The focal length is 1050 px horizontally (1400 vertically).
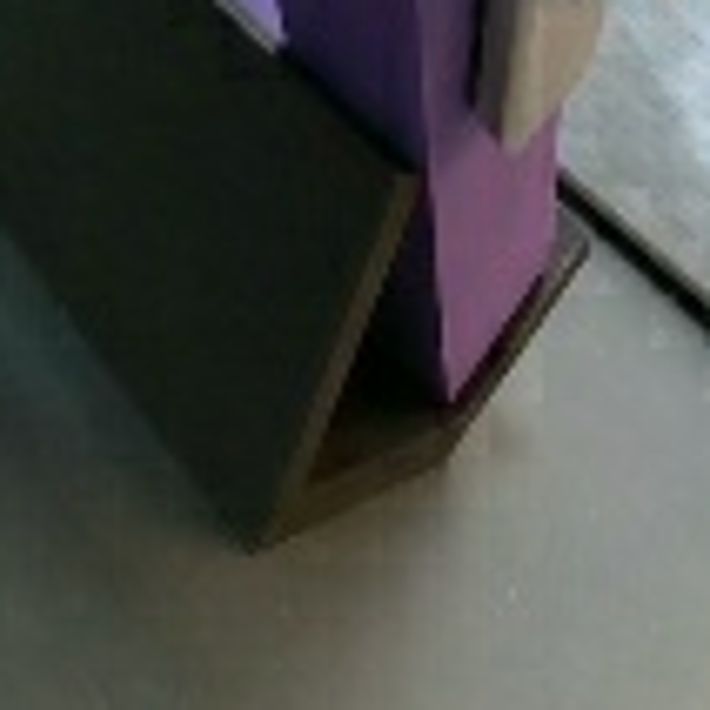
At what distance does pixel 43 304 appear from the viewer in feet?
0.57

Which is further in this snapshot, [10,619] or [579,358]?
[579,358]

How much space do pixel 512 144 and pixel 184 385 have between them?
0.195ft

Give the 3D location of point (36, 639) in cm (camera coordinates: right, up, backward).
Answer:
(-3.7, -2.5, -12.5)

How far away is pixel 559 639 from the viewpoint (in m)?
0.18

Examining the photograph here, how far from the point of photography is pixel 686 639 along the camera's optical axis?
0.653 ft

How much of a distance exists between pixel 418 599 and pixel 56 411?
59 millimetres

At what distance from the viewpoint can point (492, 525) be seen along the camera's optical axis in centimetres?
19.4

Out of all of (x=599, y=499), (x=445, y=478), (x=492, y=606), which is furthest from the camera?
(x=599, y=499)

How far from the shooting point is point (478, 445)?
213mm

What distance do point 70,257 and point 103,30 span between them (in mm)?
29

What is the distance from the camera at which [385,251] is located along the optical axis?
14.2cm

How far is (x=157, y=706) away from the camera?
0.417 feet

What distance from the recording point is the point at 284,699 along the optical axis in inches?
5.45

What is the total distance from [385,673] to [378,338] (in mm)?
56

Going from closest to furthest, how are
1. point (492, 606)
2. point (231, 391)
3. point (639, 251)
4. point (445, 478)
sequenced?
point (231, 391)
point (492, 606)
point (445, 478)
point (639, 251)

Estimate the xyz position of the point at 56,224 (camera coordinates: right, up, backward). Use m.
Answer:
(-0.050, 0.016, -0.175)

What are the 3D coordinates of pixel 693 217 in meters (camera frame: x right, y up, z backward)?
(0.116, 0.035, -0.356)

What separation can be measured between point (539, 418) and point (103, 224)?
108 millimetres

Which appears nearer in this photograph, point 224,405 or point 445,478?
point 224,405

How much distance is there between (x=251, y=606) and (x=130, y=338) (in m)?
0.04

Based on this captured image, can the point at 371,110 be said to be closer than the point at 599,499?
Yes

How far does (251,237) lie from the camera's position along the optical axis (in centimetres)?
15.1
